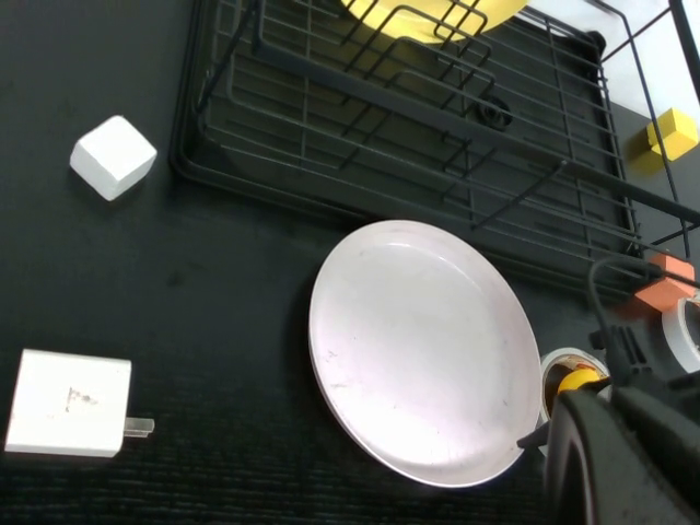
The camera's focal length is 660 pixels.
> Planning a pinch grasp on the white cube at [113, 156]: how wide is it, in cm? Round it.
5 cm
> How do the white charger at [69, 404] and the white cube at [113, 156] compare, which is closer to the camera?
The white charger
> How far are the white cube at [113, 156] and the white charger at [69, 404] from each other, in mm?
157 mm
